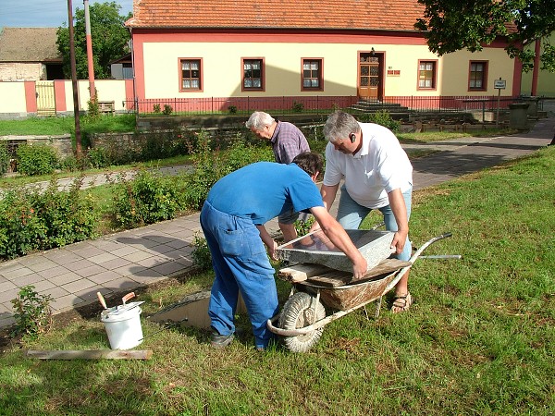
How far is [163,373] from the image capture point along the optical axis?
3.79m

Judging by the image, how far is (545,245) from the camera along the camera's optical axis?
5.77 m

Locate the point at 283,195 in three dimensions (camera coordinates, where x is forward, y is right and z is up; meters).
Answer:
(3.70, 0.04, 0.09)

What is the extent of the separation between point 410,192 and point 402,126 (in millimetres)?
20034

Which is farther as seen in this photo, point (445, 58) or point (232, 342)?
point (445, 58)

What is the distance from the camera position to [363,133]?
13.5 feet

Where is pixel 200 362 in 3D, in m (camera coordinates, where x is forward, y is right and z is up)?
(3.87, -0.56, -1.12)

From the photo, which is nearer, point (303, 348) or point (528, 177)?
point (303, 348)

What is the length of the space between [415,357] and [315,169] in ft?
5.23

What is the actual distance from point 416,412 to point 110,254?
510 cm

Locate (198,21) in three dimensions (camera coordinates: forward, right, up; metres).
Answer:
(26.22, -3.87, 9.12)

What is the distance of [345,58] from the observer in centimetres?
2847

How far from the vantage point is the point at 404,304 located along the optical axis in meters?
4.51

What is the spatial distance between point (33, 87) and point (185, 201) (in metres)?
21.3

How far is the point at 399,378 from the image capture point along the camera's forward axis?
354 cm

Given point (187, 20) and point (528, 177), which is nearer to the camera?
point (528, 177)

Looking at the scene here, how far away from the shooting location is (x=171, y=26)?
2550 cm

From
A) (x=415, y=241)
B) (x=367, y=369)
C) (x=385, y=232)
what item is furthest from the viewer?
(x=415, y=241)

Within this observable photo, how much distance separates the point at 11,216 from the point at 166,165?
360 inches

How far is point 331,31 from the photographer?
2786 cm

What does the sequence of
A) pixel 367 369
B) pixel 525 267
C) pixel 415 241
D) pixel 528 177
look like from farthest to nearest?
pixel 528 177 > pixel 415 241 > pixel 525 267 > pixel 367 369

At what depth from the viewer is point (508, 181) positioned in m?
9.84

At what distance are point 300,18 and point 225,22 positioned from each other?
4.02m
